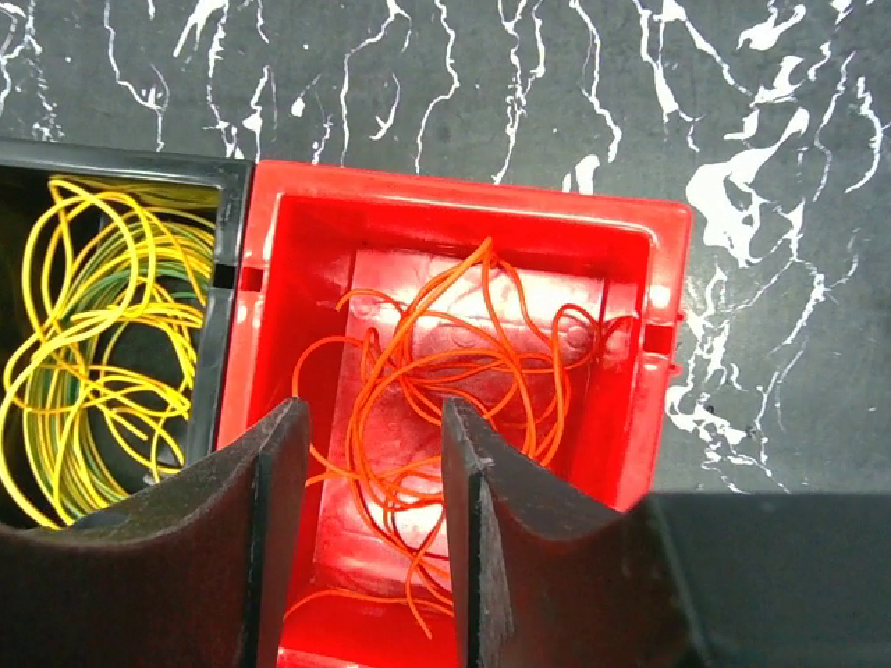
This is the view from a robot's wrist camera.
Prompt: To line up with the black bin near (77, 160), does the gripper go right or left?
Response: left

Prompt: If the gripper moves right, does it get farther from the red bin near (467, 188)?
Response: no

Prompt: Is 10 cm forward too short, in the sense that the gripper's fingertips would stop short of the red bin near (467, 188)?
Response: no

